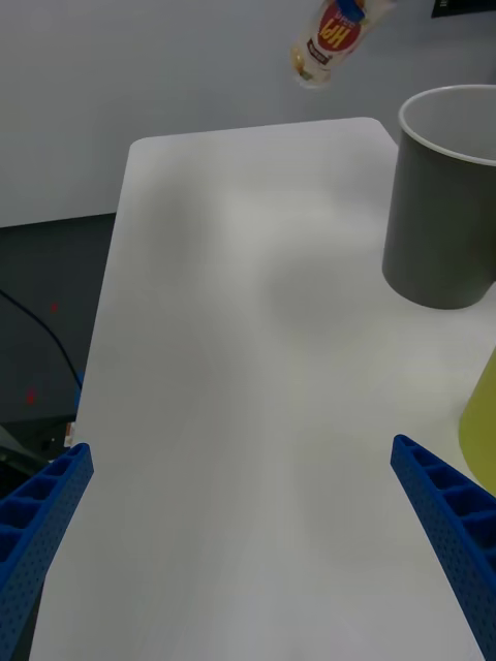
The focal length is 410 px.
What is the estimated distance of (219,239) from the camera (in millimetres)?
678

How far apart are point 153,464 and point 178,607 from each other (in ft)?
0.430

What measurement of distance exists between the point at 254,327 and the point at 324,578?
29.9 cm

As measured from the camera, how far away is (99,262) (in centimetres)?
180.9

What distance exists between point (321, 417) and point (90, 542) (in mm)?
264

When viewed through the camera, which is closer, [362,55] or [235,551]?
[235,551]

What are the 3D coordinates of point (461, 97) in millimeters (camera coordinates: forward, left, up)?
(502, -273, 296)

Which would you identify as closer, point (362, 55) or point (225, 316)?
point (225, 316)

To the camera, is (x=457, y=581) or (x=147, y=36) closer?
(x=457, y=581)

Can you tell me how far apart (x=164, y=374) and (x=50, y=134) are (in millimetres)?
1622

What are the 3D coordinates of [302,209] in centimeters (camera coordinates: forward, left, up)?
(73.2, -10.5, 22.5)

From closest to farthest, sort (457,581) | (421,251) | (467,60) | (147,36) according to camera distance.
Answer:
(457,581) → (421,251) → (147,36) → (467,60)

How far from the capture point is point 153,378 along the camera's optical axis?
49.0 centimetres

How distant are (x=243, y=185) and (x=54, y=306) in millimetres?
1156

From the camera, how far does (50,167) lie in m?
1.775

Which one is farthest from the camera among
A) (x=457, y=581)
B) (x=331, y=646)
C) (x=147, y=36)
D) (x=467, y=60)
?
(x=467, y=60)

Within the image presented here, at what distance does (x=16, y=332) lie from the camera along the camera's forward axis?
1631 millimetres

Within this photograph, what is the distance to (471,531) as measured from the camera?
4.78 inches

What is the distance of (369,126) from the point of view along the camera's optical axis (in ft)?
3.104

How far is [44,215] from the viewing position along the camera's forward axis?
76.81 inches

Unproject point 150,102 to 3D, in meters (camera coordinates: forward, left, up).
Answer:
(1.656, 0.384, 0.951)

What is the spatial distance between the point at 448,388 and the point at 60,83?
1739 mm

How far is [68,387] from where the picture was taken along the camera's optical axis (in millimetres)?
1446
